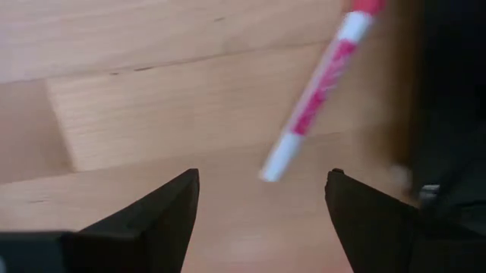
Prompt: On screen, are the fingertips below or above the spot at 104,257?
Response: above

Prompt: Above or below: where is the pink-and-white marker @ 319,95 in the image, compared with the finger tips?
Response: above

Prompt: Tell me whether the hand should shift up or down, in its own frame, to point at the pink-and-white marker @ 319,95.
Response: up

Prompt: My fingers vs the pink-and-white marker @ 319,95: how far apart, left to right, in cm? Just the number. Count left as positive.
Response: -2.5

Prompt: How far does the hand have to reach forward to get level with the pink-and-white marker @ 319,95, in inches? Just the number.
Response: 0.7

